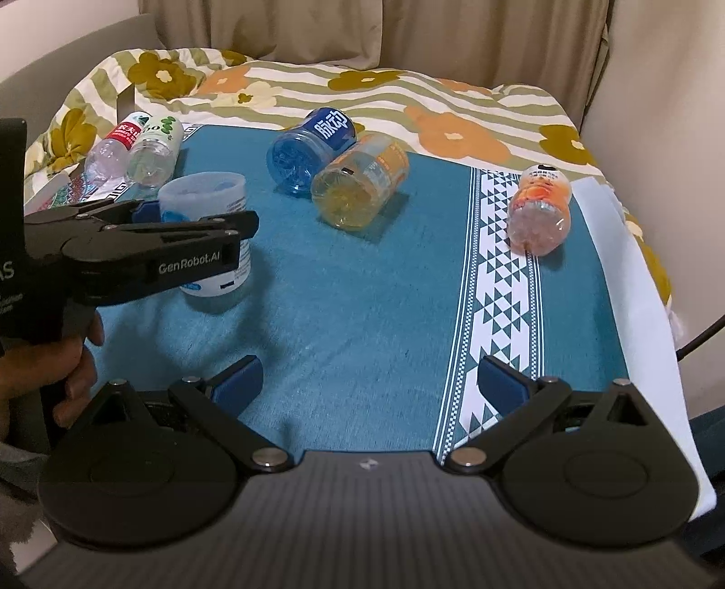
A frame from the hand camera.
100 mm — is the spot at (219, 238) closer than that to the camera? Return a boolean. False
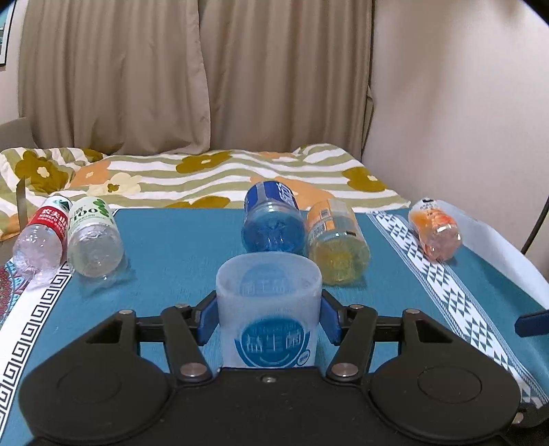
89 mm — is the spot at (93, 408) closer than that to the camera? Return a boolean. True
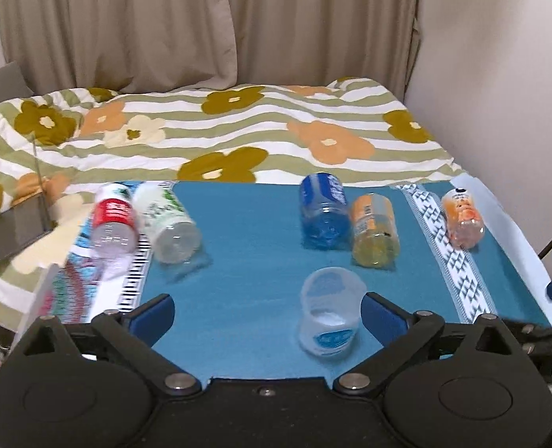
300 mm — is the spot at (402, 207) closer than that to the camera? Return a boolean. False
